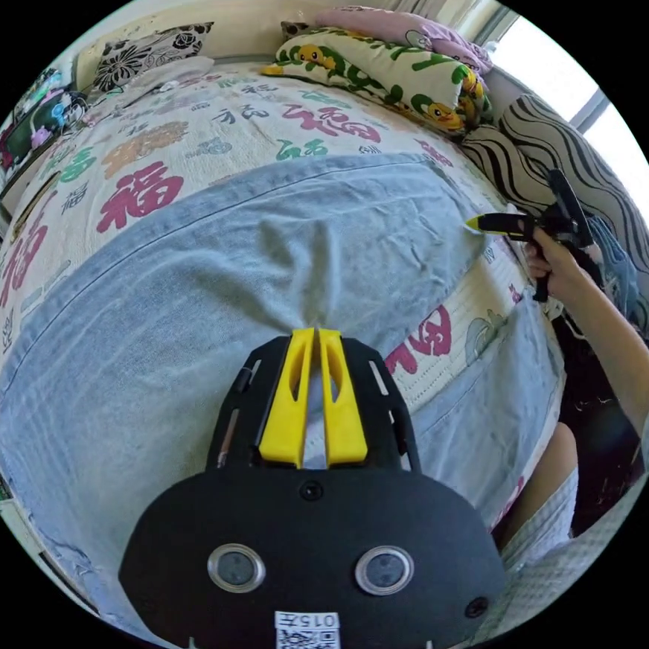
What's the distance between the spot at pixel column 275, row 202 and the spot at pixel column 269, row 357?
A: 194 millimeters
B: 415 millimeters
A
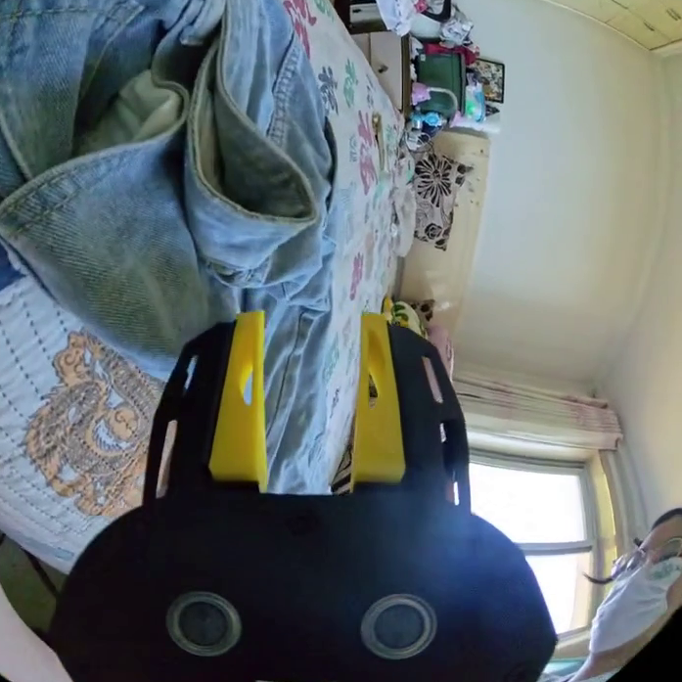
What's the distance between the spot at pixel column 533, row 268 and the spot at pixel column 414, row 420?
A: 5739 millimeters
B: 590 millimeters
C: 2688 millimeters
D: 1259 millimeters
C
